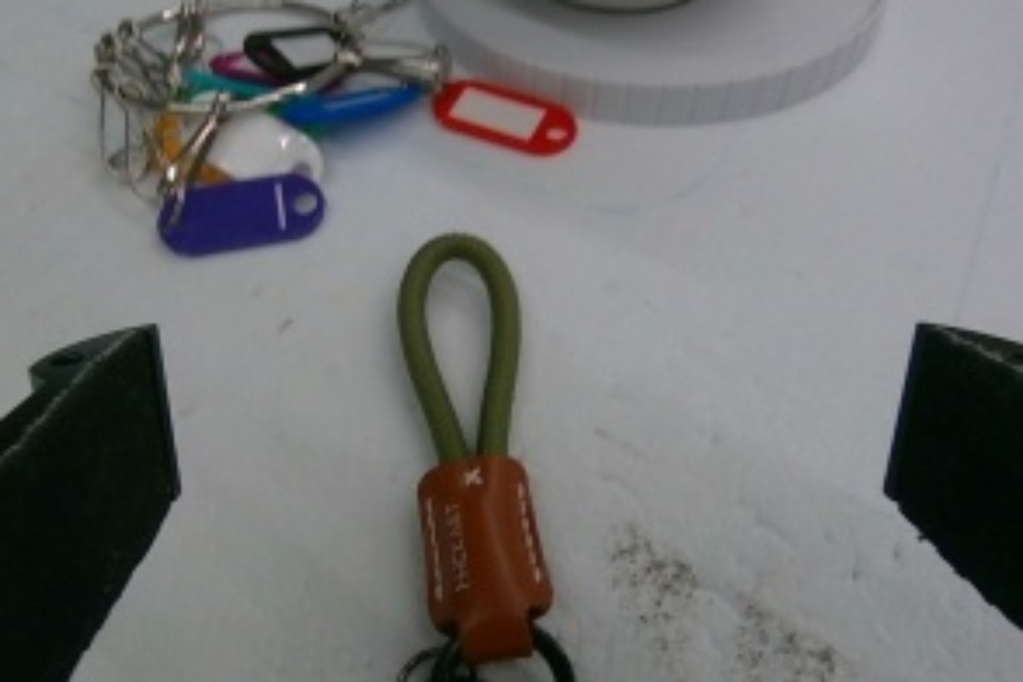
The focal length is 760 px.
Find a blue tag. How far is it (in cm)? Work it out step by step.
Position in the image: (255, 210)
Edges: (158, 226), (326, 202)
Span in pixels = √((326 - 158)² + (226 - 202)²) = 170 px
Real span ≈ 4.8 cm
Distance = focal length × real span / span in pixels = 760 × 4.8 / 170 = 21.5 cm
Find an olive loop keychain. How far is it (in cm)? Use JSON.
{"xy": [478, 516], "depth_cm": 15.1}
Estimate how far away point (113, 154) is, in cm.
24.1
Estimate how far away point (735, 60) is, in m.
0.234
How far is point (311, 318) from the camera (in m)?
0.199
